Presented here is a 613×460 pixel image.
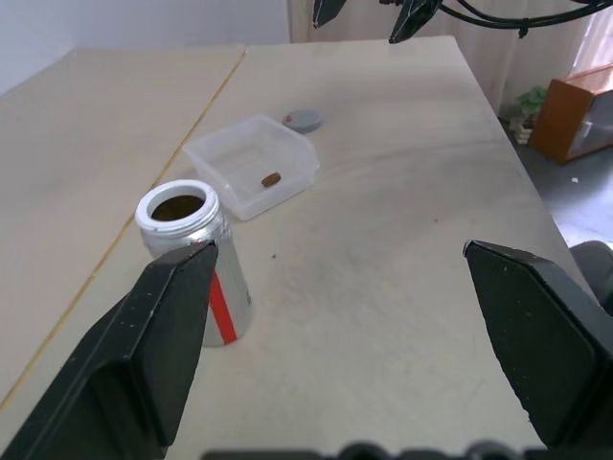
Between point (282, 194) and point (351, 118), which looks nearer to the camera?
point (282, 194)

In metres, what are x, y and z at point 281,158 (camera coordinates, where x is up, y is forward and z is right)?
(0.082, 0.415, -0.030)

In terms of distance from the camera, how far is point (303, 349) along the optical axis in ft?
0.820

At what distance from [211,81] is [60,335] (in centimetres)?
44.3

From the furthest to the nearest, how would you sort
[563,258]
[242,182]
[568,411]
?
[242,182], [563,258], [568,411]

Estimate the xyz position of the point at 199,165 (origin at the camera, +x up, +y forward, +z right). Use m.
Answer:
(0.067, 0.375, -0.108)

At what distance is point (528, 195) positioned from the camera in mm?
349

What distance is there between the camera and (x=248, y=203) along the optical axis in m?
0.343

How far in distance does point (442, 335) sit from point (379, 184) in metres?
0.170

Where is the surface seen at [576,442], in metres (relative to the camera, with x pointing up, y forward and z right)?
(-0.036, 0.063, 0.046)

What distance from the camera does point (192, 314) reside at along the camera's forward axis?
0.270 feet

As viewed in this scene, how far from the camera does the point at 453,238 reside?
31.6 cm

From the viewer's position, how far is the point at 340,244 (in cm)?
31.7

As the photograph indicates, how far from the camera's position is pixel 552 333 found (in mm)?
68

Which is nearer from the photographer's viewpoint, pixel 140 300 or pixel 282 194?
pixel 140 300

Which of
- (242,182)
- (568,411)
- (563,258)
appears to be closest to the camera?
(568,411)

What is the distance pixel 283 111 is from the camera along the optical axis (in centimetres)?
49.9

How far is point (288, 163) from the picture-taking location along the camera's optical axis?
0.407 metres

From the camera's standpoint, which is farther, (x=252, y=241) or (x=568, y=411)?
(x=252, y=241)

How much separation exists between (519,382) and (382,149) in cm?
36.6

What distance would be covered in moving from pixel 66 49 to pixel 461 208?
84.8cm

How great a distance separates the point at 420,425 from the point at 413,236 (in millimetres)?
153

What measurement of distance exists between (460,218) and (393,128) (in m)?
0.166
